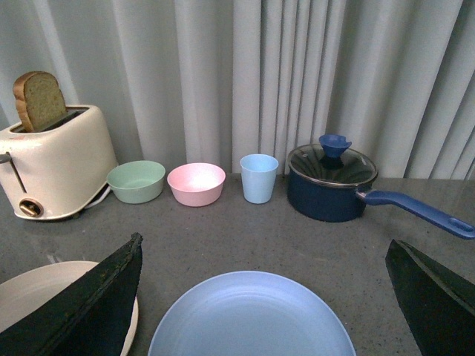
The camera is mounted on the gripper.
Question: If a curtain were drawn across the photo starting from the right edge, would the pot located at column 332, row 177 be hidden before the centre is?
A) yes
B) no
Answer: A)

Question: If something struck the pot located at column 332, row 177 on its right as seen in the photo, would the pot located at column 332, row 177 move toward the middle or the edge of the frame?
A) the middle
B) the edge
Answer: A)

